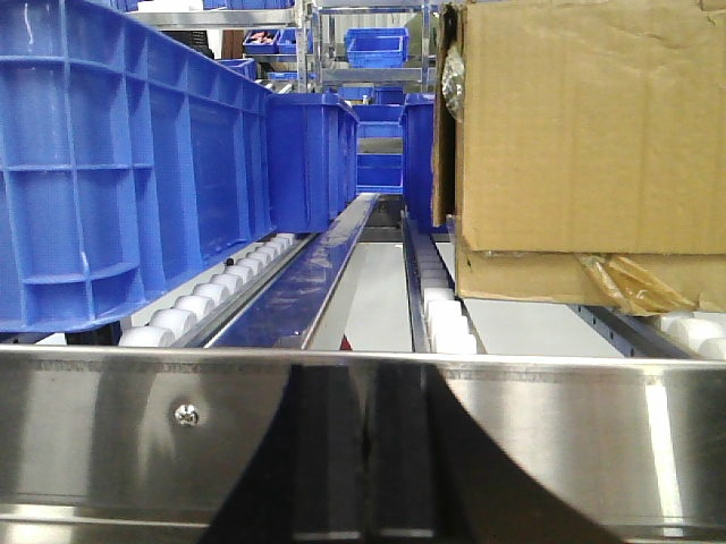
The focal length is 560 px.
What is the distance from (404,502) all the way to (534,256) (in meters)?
0.32

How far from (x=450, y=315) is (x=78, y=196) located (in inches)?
8.85

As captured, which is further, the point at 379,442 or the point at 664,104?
the point at 664,104

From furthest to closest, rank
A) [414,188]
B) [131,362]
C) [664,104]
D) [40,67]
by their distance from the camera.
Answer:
1. [414,188]
2. [664,104]
3. [40,67]
4. [131,362]

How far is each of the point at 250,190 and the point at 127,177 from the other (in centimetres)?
26.9

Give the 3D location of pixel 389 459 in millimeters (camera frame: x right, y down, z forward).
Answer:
(4, 30, 84)

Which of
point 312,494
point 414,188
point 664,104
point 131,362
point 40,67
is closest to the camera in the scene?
point 312,494

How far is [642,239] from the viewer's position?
0.35 meters

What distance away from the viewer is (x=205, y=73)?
437 millimetres

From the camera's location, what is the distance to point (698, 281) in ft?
1.20

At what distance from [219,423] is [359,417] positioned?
0.479 feet

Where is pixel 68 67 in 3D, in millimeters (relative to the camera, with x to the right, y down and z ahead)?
(-138, -89, 271)

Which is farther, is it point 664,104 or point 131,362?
point 664,104

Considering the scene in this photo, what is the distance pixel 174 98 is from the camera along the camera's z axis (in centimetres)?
37.8

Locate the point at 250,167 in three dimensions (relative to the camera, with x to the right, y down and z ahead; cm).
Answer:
(-11.5, -9.2, 59.1)

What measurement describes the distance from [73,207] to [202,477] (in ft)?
0.50

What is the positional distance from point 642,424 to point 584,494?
35 mm

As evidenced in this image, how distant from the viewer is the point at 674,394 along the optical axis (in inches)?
8.48

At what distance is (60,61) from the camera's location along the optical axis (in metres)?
0.27

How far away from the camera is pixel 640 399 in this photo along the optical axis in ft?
0.71

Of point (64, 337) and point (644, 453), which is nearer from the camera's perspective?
point (644, 453)

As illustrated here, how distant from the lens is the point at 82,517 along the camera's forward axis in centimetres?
22.7

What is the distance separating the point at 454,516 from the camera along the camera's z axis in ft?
0.23
